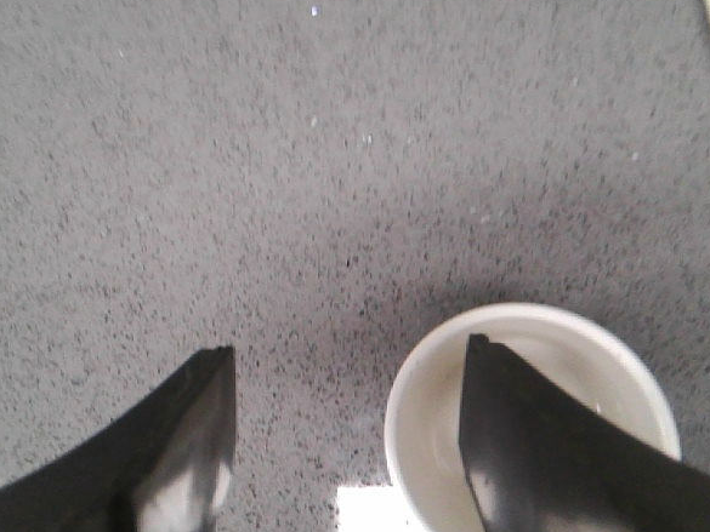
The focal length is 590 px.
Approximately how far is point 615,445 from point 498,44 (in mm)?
293

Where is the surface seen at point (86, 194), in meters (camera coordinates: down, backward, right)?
(-0.045, -0.371, -0.168)

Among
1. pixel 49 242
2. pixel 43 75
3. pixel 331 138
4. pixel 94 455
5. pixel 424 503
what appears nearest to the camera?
pixel 94 455

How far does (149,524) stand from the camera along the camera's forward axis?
0.078 m

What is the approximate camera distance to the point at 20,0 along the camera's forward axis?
418 millimetres

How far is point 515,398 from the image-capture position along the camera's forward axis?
96 mm

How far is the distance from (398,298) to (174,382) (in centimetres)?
22.0

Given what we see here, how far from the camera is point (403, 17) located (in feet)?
1.139

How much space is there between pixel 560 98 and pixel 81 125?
29.3 centimetres

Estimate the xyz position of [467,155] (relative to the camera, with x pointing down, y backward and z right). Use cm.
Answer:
(-6.0, -32.1, 6.1)

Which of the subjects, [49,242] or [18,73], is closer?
[49,242]

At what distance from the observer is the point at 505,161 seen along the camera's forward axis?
316 millimetres

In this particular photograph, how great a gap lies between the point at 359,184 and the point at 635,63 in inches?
6.15

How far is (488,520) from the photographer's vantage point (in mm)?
105

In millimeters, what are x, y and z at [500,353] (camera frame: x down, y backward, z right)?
(16, -111, 27)

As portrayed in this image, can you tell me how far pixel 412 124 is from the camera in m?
0.332

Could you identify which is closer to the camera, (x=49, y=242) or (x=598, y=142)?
(x=598, y=142)

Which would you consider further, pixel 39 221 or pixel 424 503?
pixel 39 221

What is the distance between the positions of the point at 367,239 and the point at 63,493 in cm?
26.2

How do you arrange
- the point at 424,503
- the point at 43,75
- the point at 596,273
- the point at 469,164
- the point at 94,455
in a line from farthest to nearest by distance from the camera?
1. the point at 43,75
2. the point at 469,164
3. the point at 596,273
4. the point at 424,503
5. the point at 94,455

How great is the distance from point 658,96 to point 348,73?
0.166 meters

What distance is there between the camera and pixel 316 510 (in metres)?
0.303

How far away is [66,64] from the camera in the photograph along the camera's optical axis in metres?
0.396
